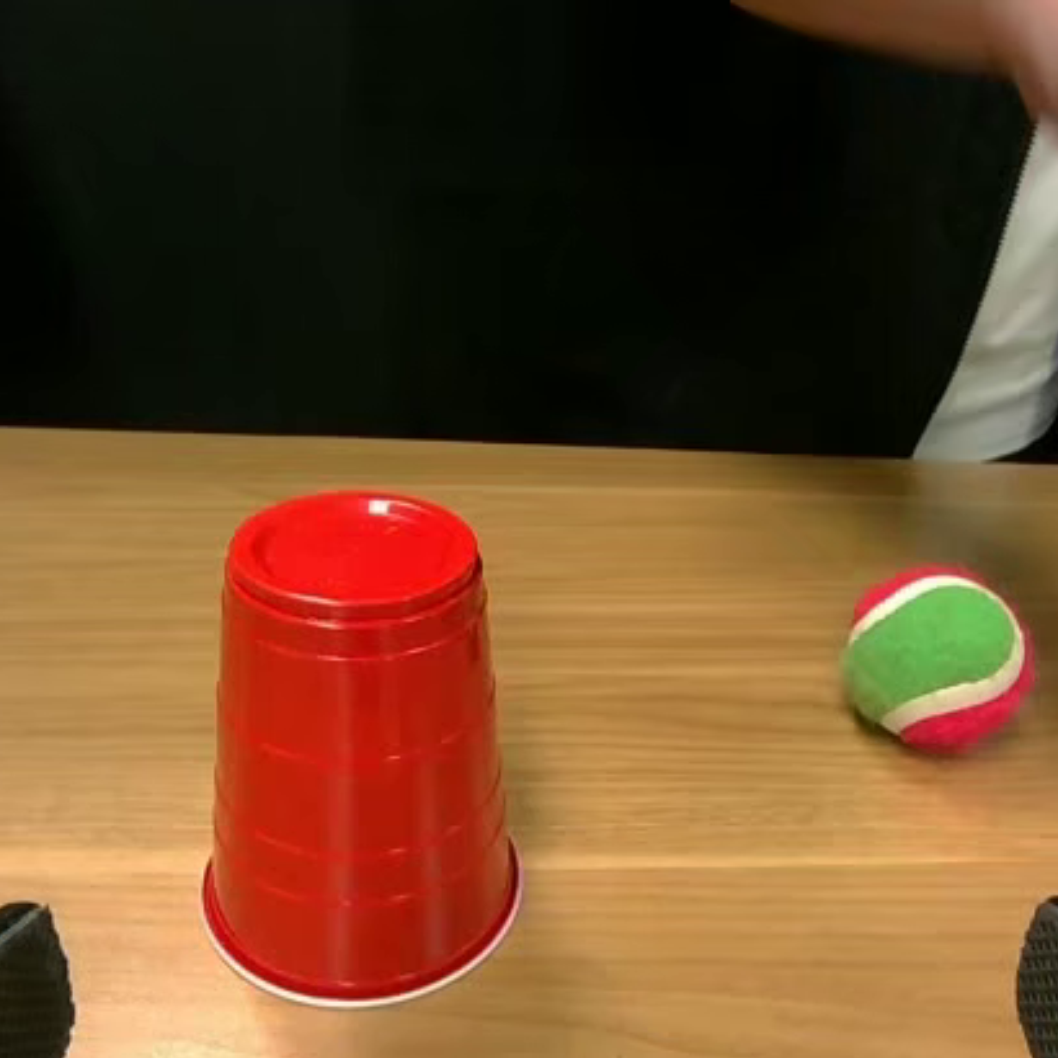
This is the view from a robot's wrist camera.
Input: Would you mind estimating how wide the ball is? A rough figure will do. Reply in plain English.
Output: About 6cm.
